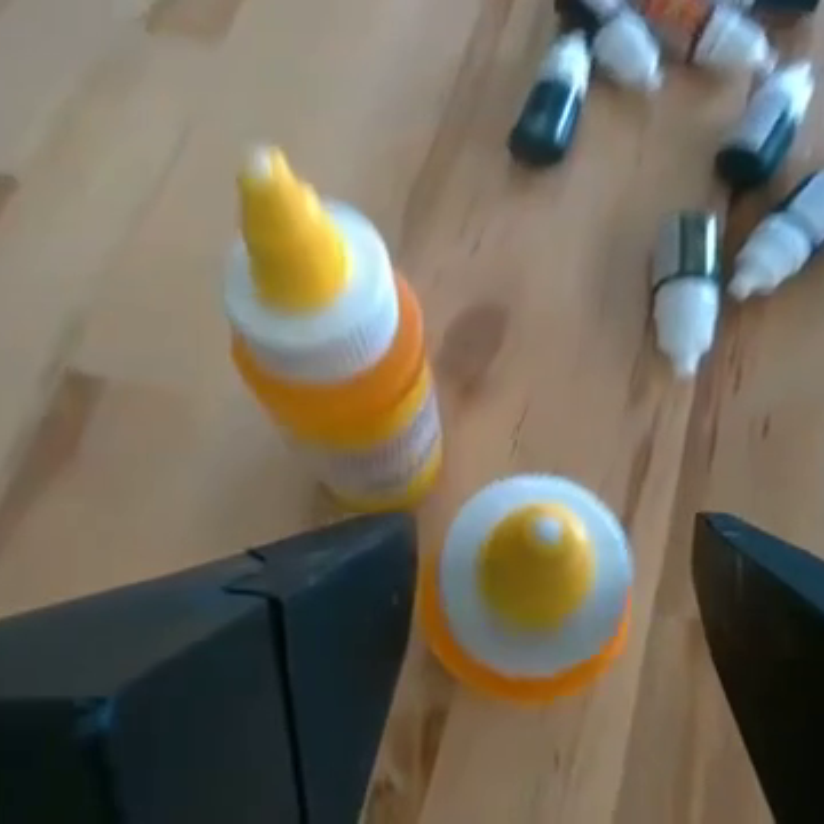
For alignment with the stubby yellow-capped orange bottle at (321, 298), the direction of travel is left.
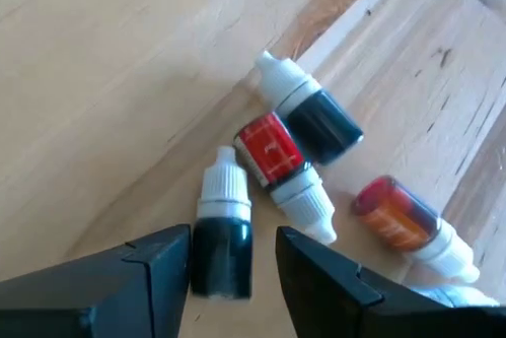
For alignment with the red-labelled bottle at (392, 211), the direction of travel is right.
